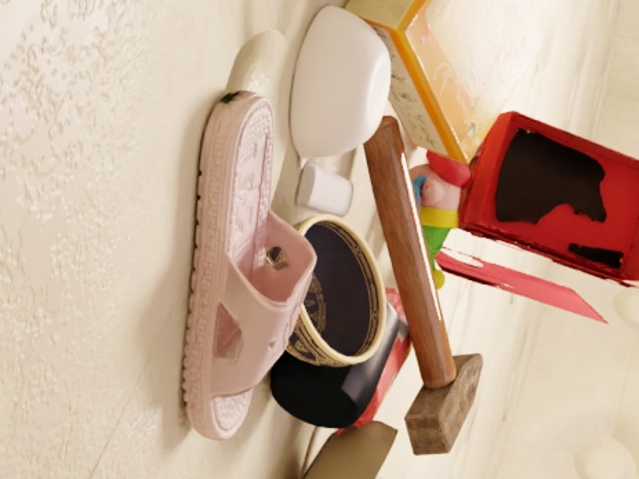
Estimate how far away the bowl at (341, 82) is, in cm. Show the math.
Edges: (341, 7), (322, 159)
Physical span parallel to the image plane ≈ 11.5 cm
Span in pixels = √((341 − 322)² + (159 − 7)²) = 153 px
Focal length ≈ 1270 px
Depth = focal length × physical span ÷ span in pixels = 1270 × 11.5 ÷ 153 = 95.5 cm
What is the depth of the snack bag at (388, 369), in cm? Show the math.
Edges: (395, 288), (359, 426)
Physical span parallel to the image plane ≈ 13.1 cm
Span in pixels = √((395 − 359)² + (426 − 288)²) = 143 px
Depth = focal length × physical span ÷ span in pixels = 1270 × 13.1 ÷ 143 = 116.3 cm
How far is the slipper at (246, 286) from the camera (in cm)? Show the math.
Edges: (255, 92), (228, 439)
Physical span parallel to the image plane ≈ 22.8 cm
Span in pixels = √((255 − 228)² + (439 − 92)²) = 348 px
Depth = focal length × physical span ÷ span in pixels = 1270 × 22.8 ÷ 348 = 83.2 cm
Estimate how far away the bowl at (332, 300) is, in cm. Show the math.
Edges: (336, 219), (336, 367)
Physical span parallel to the image plane ≈ 11.0 cm
Span in pixels = 367 − 219 = 148 px
Depth = focal length × physical span ÷ span in pixels = 1270 × 11.0 ÷ 148 = 94.4 cm
